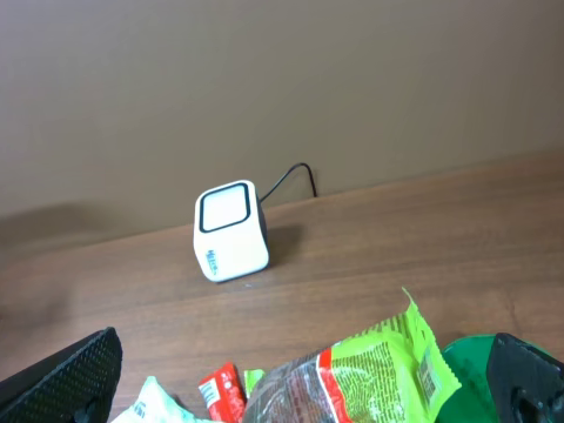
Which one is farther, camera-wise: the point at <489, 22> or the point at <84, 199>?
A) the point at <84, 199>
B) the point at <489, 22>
A
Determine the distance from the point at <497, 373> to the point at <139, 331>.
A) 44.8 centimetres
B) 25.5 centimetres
A
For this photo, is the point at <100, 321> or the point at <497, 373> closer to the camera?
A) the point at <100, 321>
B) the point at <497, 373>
B
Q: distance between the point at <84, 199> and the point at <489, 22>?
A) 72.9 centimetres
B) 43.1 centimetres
A
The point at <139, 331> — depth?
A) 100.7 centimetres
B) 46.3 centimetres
B
